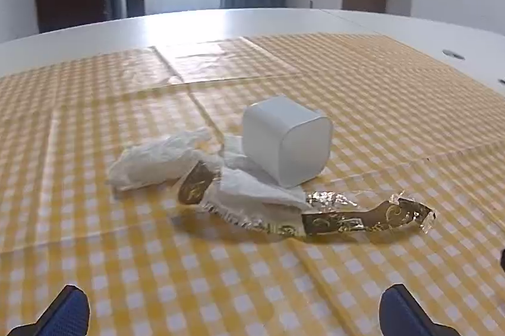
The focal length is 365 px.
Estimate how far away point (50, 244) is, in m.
0.25
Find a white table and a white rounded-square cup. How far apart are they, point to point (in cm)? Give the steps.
White table: pixel (110, 32), depth ≈ 80.5 cm
White rounded-square cup: pixel (287, 148), depth ≈ 28.5 cm
Offset in the image plane ≈ 50.0 cm
Depth offset = 80.5 − 28.5 = 52.0 cm
Distance = √(offset in the image plane² + depth offset²) = √(50.0² + 52.0²) = 72.1 cm
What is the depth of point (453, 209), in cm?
29.1
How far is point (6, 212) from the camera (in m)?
0.28
